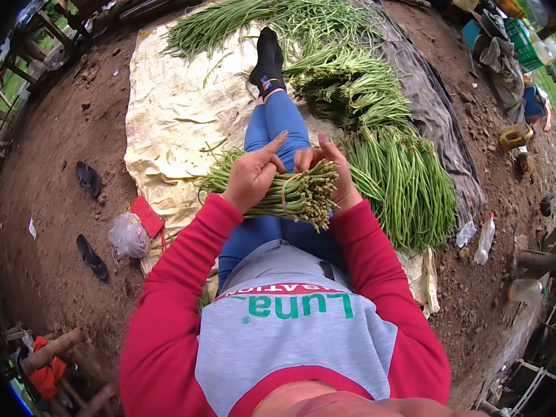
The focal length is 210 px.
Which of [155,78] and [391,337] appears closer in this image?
[391,337]

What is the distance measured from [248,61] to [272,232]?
2.427ft

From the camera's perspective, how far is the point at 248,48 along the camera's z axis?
75.0cm

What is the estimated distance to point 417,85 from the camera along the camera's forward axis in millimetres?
795

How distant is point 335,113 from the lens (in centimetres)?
77.1

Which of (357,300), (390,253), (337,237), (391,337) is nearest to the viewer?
(391,337)

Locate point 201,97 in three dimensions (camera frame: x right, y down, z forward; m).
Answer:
(-0.321, -0.461, 0.762)

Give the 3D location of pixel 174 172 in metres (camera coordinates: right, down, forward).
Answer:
(-0.403, -0.138, 0.755)

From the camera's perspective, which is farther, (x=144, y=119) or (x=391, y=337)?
(x=144, y=119)

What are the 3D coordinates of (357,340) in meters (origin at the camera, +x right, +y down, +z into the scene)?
(0.091, 0.155, 0.202)

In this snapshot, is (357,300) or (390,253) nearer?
(357,300)

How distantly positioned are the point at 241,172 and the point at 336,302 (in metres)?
0.24

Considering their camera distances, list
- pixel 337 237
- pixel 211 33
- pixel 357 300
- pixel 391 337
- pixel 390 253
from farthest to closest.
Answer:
pixel 211 33 > pixel 337 237 > pixel 390 253 > pixel 357 300 > pixel 391 337

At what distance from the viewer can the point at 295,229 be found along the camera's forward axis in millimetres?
517

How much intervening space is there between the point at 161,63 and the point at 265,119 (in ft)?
2.27

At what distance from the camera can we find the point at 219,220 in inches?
13.48

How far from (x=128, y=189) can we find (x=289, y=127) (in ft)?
2.35

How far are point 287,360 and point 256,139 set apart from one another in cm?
56.7

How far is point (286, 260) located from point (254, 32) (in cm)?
99.1

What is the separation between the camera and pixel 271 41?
1.966ft

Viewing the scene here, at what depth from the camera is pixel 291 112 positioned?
1.980ft

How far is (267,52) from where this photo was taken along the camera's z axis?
60.8 centimetres

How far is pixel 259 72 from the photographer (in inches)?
24.91
